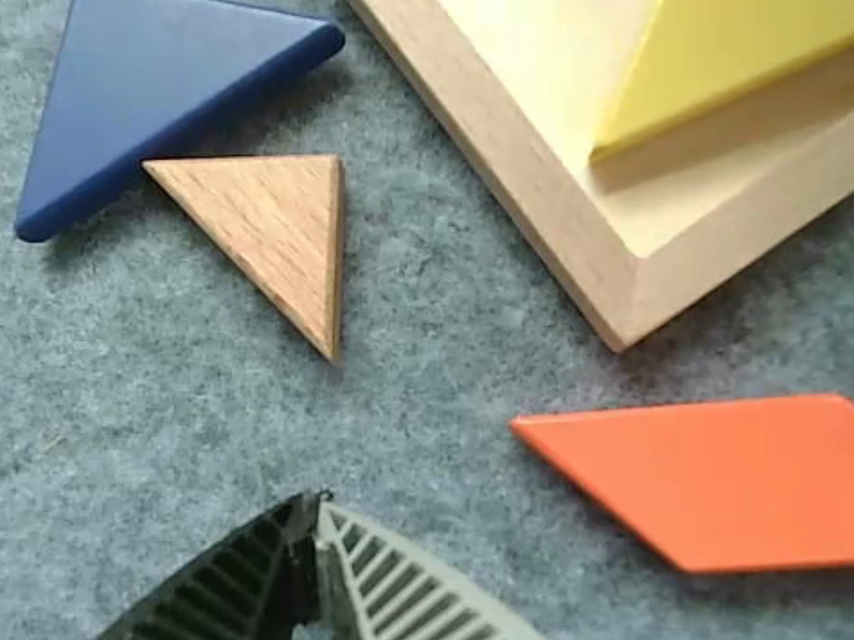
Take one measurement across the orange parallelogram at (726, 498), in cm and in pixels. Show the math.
Physical size: about 2.5 cm
Edge pixels: (720, 401), (731, 569)
Size in the image = sqrt((731 - 720)^2 + (569 - 401)^2) = 168 px
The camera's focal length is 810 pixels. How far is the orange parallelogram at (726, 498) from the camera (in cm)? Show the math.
Distance = focal length * physical size / size in the image = 810 * 2.5 / 168 = 12.1 cm
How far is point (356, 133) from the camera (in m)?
0.142
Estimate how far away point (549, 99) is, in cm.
13.4
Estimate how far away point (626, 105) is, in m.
0.127
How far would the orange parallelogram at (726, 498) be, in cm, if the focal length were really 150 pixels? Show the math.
Distance = focal length * physical size / size in the image = 150 * 2.5 / 168 = 2.2 cm
